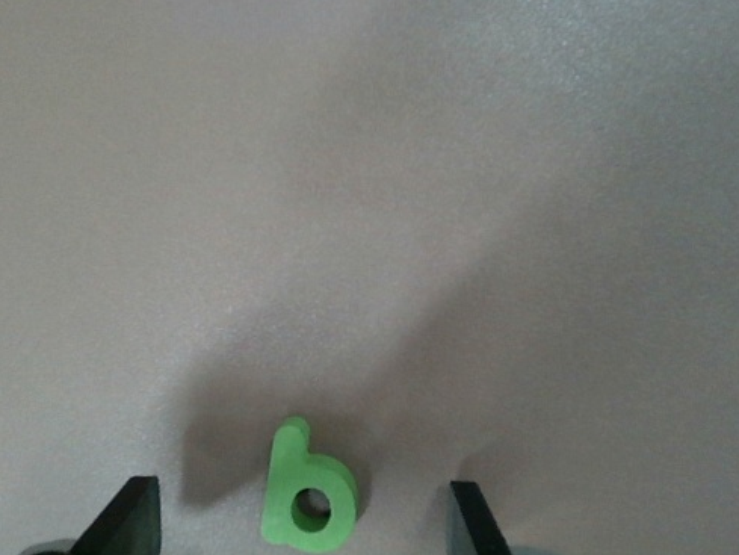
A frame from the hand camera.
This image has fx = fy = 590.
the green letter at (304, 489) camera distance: 15.6cm
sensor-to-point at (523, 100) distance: 14.9cm
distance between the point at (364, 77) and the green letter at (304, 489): 11.0cm
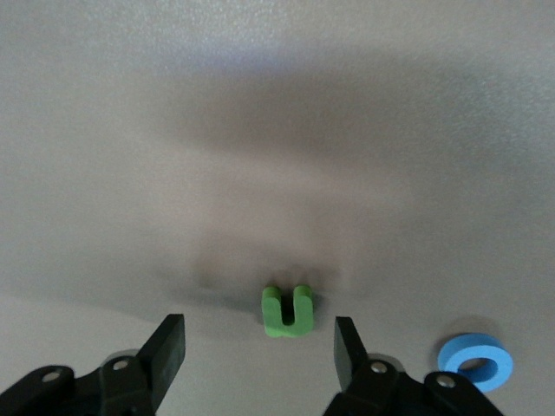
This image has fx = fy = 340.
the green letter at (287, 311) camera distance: 16.5cm
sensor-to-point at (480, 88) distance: 12.1cm
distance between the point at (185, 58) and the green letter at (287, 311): 12.0cm
